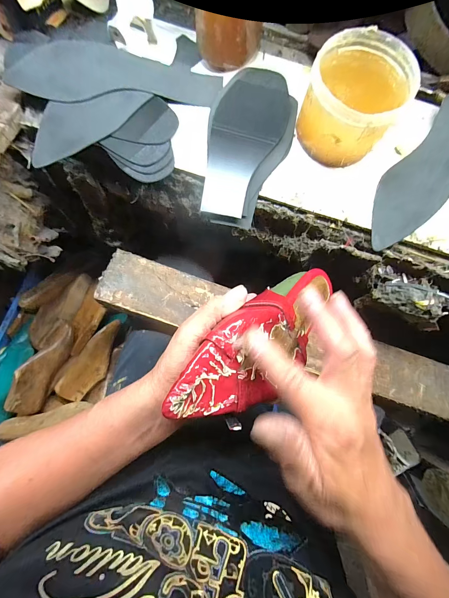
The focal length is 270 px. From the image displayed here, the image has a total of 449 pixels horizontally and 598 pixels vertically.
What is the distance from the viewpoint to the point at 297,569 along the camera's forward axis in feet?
0.712

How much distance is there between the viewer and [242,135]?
0.326 meters

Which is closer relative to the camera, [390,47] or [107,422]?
[107,422]

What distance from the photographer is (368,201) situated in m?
0.330

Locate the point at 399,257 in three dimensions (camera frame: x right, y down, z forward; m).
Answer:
(0.216, -0.052, 0.336)

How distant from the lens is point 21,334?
2.377ft

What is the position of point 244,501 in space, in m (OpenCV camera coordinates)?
(0.019, 0.191, 0.256)

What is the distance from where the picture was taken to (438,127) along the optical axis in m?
0.324

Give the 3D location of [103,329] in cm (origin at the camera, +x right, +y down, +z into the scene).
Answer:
(-29.7, 7.6, 66.7)

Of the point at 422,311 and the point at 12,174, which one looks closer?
the point at 422,311

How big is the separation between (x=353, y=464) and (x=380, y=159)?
344 millimetres

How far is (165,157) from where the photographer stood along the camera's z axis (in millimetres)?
325

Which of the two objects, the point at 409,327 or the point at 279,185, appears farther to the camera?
the point at 409,327

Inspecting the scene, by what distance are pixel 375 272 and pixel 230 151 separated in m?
0.241

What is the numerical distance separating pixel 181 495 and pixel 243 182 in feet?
1.081

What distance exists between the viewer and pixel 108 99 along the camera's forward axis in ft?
1.056

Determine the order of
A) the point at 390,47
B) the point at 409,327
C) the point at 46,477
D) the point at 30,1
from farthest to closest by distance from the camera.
the point at 409,327
the point at 30,1
the point at 390,47
the point at 46,477

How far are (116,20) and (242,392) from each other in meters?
0.462

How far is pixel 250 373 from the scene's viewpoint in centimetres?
23.1

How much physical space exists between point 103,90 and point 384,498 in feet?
1.580

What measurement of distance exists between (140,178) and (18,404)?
2.005ft

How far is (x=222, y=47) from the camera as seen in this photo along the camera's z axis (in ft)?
1.065

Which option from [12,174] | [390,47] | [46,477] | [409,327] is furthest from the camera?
[409,327]
